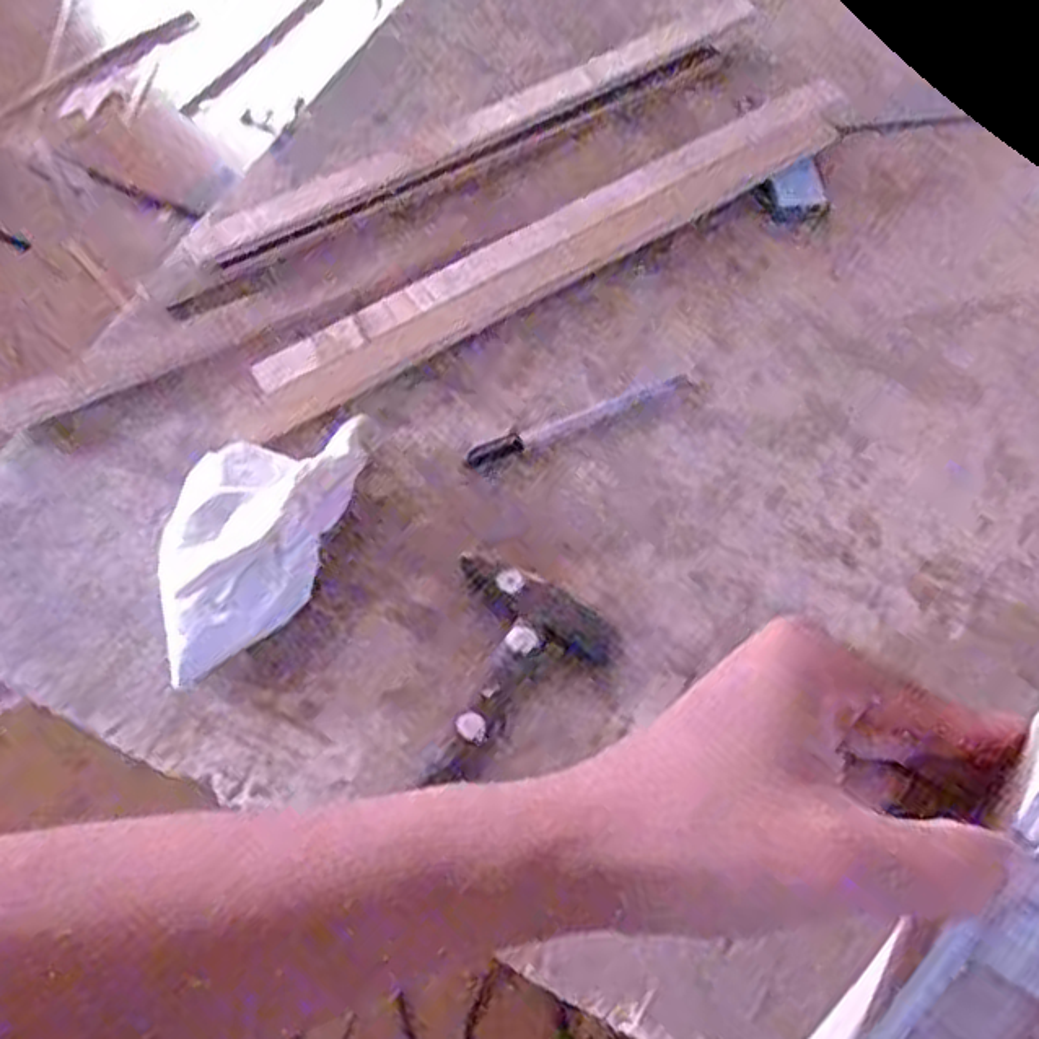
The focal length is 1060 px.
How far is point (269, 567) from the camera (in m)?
0.59
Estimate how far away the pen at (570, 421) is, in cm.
67.9
